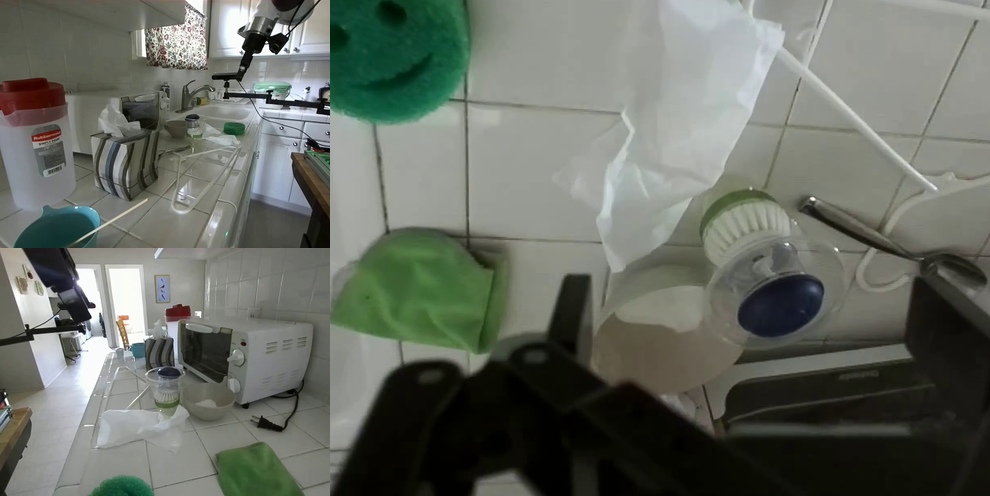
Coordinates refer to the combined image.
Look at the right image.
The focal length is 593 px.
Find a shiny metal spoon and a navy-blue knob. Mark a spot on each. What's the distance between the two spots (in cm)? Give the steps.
Shiny metal spoon: at (861, 231), depth ≈ 49.0 cm
Navy-blue knob: at (780, 306), depth ≈ 37.3 cm
Offset in the image plane ≈ 10.5 cm
Depth offset = 49.0 - 37.3 = 11.7 cm
Distance = √(offset in the image plane² + depth offset²) = √(10.5² + 11.7²) = 15.7 cm
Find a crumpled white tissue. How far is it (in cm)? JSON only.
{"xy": [679, 115], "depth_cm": 39.1}
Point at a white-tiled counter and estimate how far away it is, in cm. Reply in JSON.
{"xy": [534, 172], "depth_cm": 42.5}
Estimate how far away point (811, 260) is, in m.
0.387
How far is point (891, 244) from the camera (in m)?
0.501
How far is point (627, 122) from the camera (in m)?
0.376
